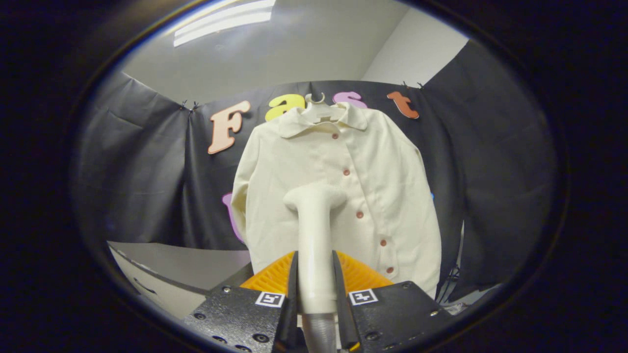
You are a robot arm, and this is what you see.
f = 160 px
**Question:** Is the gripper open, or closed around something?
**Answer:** Closed around a white handle

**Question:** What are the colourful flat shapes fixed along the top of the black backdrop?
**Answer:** They are decorative letters.

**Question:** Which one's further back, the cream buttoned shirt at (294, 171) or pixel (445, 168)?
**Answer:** pixel (445, 168)

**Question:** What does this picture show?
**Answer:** A gripper holds a white handheld tool in front of a cream buttoned shirt on a hanger, with black sheeting and colourful letters behind it.

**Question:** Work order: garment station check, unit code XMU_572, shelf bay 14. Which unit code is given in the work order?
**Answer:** The unit code is XMU_572.

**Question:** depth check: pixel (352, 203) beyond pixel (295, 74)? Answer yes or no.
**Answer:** No

